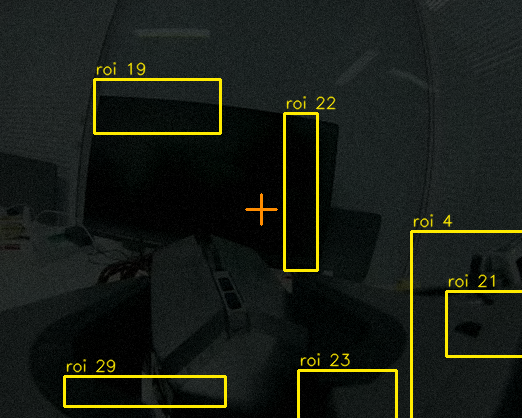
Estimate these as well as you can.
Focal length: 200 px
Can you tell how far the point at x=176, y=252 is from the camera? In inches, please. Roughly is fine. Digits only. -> 4
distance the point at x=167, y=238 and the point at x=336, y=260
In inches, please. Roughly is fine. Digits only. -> 20
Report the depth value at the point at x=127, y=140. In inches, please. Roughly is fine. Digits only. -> 16
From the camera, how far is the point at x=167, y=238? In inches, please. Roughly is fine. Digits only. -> 18
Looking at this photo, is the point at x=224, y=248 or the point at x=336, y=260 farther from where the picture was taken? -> point at x=336, y=260
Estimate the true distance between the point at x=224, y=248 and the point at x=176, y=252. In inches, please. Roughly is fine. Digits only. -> 1
